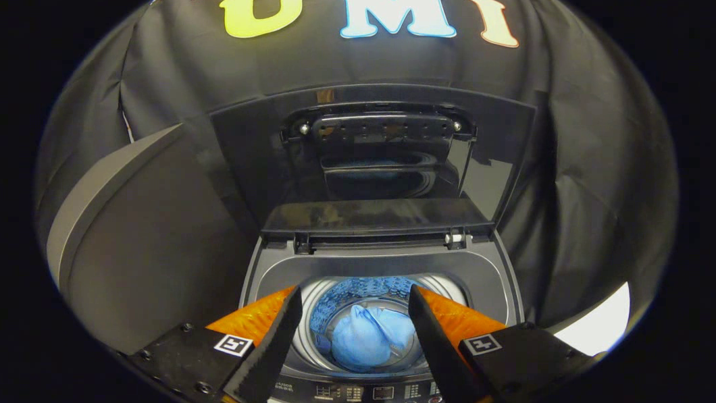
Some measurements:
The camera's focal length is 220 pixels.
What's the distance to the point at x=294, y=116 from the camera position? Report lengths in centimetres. 19.8
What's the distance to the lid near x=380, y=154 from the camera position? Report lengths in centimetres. 22.8
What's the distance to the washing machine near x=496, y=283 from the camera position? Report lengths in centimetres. 24.3
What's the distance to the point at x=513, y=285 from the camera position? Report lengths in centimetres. 22.5
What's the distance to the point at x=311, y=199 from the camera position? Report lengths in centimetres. 27.3
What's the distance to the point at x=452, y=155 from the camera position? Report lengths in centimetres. 22.6
